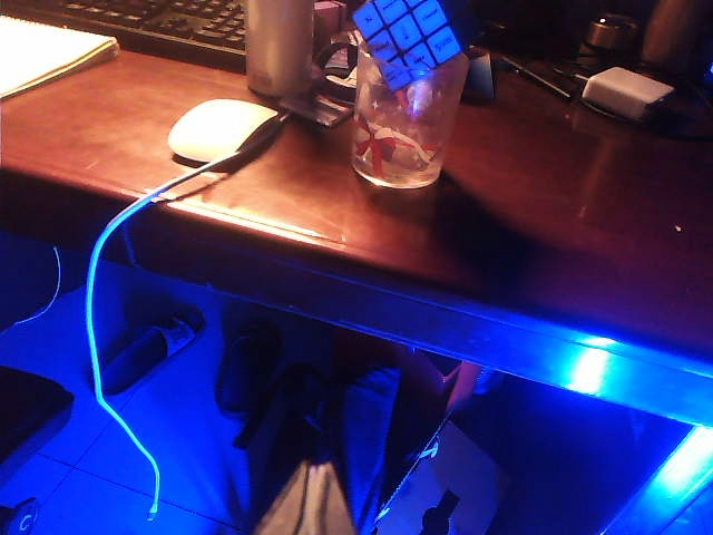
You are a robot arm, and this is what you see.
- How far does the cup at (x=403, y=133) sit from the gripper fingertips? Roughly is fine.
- about 30 cm
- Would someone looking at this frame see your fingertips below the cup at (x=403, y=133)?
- yes
